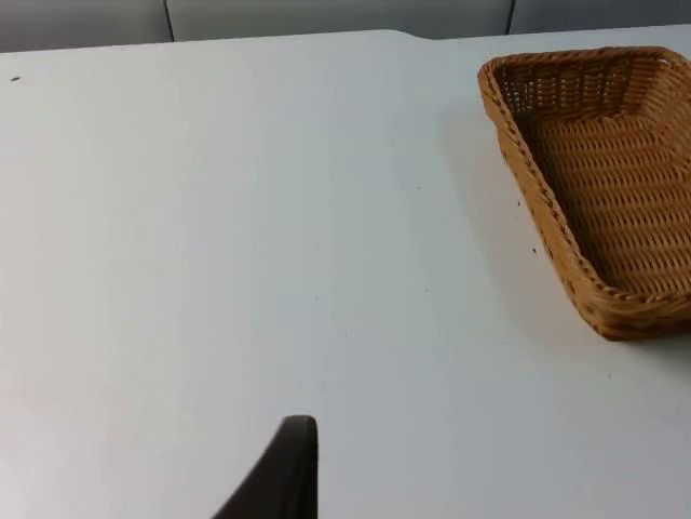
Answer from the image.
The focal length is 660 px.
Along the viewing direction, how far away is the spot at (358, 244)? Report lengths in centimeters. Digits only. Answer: 54.6
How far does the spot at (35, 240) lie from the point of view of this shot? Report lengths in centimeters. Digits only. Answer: 55.2
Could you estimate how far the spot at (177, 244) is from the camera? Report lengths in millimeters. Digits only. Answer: 547
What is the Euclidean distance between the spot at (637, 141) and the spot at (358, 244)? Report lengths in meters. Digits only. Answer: 0.287
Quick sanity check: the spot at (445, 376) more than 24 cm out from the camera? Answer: yes
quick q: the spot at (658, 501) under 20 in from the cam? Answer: yes
